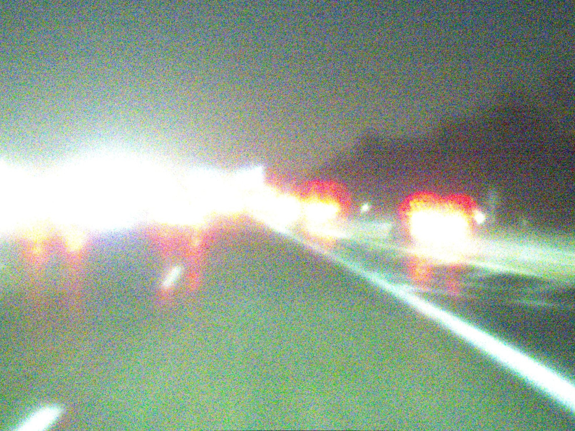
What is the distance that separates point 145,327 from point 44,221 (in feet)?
114

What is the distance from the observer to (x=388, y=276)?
23.7 meters

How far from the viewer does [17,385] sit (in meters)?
9.83

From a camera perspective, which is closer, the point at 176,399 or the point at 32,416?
the point at 32,416

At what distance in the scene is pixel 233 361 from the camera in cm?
1126

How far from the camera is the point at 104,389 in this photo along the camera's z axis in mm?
9653

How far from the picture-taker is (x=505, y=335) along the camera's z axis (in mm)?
13209

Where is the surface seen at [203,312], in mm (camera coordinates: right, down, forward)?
(-1104, 1273, 16281)

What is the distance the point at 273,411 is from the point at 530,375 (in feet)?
10.0

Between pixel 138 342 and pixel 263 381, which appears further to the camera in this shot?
pixel 138 342

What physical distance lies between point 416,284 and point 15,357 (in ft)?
36.3

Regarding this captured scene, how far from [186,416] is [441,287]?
12827mm

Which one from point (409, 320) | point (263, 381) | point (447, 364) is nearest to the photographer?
point (263, 381)

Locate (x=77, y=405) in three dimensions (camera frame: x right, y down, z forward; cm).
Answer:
(-154, 139, 908)

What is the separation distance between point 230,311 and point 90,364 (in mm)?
5391

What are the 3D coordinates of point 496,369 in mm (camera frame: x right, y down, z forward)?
(1878, 1380, 11071)

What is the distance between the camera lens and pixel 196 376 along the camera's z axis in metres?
10.4

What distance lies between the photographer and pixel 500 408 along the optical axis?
898 cm

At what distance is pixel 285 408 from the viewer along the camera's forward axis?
8847mm

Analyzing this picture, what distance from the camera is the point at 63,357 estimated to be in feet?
38.5

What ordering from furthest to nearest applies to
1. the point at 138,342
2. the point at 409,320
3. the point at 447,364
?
the point at 409,320
the point at 138,342
the point at 447,364

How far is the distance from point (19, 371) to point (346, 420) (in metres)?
3.47
